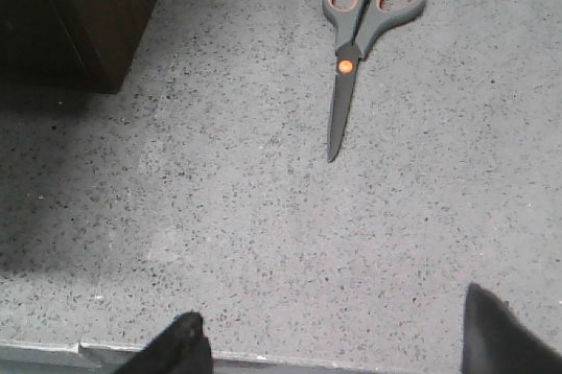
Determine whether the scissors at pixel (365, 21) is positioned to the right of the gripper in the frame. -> yes
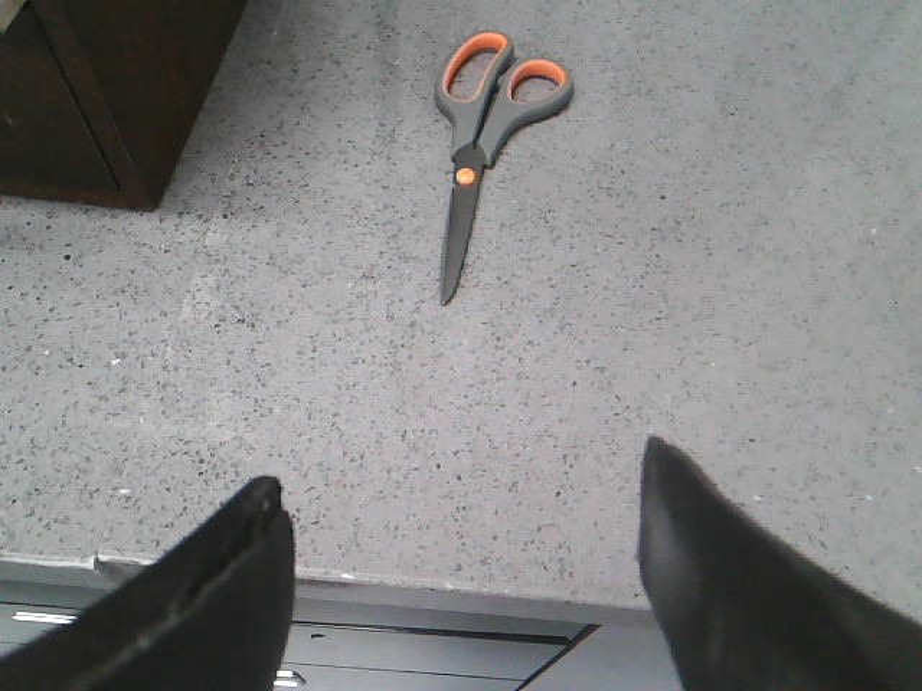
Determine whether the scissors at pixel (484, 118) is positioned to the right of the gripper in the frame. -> yes
